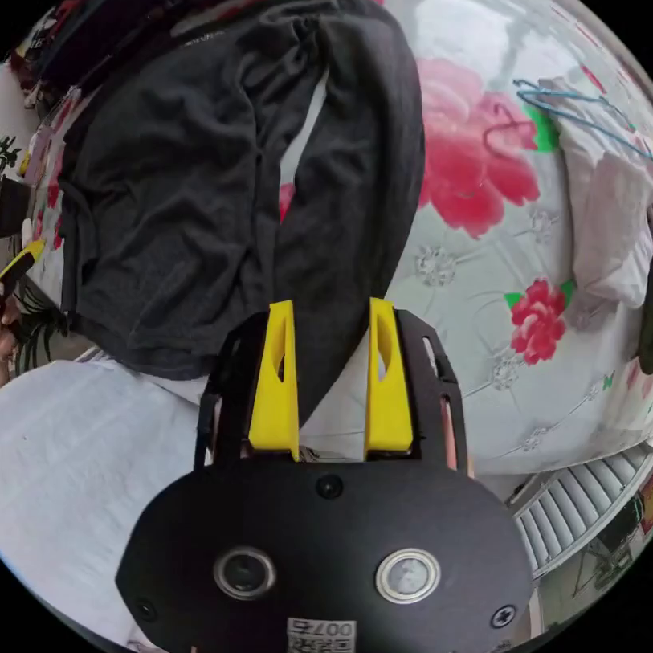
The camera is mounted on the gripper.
depth from camera for the spot at (419, 246)
(Unit: centimeters)
Answer: 15.6
Could you estimate how far the spot at (219, 260) is from the camera, in centimeters?
Answer: 16.9
What's the camera's distance to the spot at (488, 253), in centimeters?
Answer: 14.8
Who's closer to the camera, the spot at (404, 153) or the spot at (486, 286)?
Answer: spot at (404, 153)
distance from camera to the spot at (351, 202), in centimeters?
Answer: 14.8
